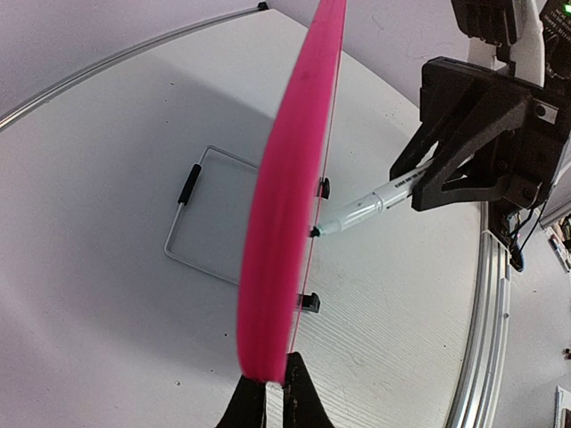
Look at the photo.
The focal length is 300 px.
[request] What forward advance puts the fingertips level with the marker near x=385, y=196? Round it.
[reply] 0.05 m
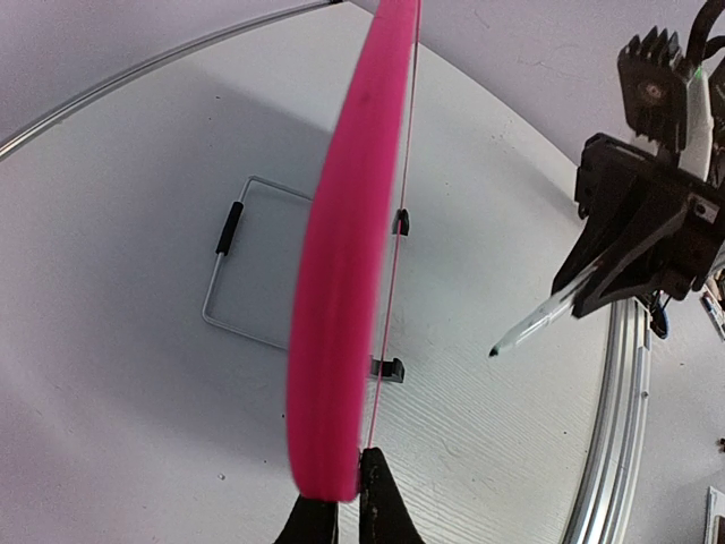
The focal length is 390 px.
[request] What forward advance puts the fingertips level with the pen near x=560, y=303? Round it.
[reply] 0.08 m
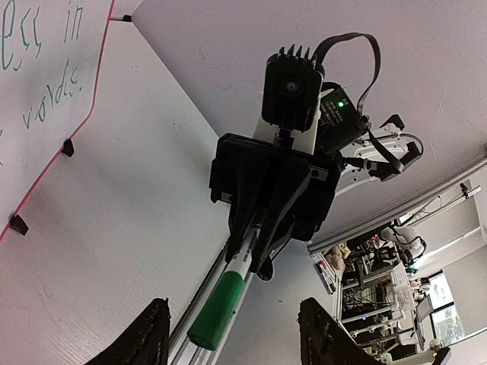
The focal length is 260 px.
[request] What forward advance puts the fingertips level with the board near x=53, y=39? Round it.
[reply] 0.18 m
